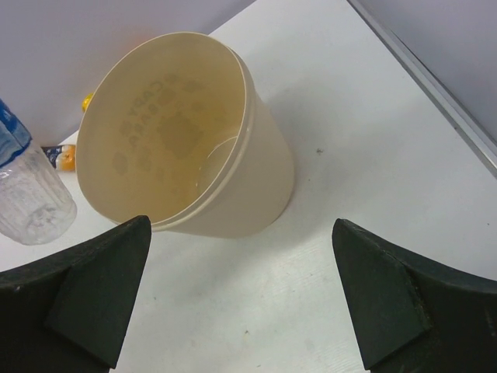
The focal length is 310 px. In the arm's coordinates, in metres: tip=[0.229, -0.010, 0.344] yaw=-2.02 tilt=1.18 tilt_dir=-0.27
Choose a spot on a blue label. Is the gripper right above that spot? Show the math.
Blue label: at (14, 135)
Spot straight below the gripper: (335, 257)
Gap right in the image ~ -0.206 m
Gap up in the image ~ 0.084 m
Image right, in the arm's axes = (cos(yaw), sin(yaw)) = (cos(-2.02), sin(-2.02)) = (-0.434, -0.901)
Image up, in the arm's axes = (-sin(yaw), cos(yaw)) = (0.901, -0.434)
Move = gap right * image right + gap up * image up = -0.206 * (-0.434, -0.901) + 0.084 * (0.901, -0.434) = (0.165, 0.149) m
Goal = tip + move = (0.229, -0.010) + (0.165, 0.149) = (0.394, 0.139) m
Distance to move = sqrt(0.165**2 + 0.149**2) = 0.222 m
Lined up (within 0.02 m)? 0.222 >= 0.02, so no
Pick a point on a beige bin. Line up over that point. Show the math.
Beige bin: at (182, 147)
Spot straight below the gripper: (335, 257)
Gap right in the image ~ -0.237 m
Gap up in the image ~ 0.186 m
Image right, in the arm's axes = (cos(yaw), sin(yaw)) = (cos(-2.02), sin(-2.02)) = (-0.434, -0.901)
Image up, in the arm's axes = (-sin(yaw), cos(yaw)) = (0.901, -0.434)
Move = gap right * image right + gap up * image up = -0.237 * (-0.434, -0.901) + 0.186 * (0.901, -0.434) = (0.270, 0.133) m
Goal = tip + move = (0.229, -0.010) + (0.270, 0.133) = (0.499, 0.123) m
Distance to move = sqrt(0.270**2 + 0.133**2) = 0.301 m
Lined up already (within 0.02 m)? 0.301 >= 0.02, so no
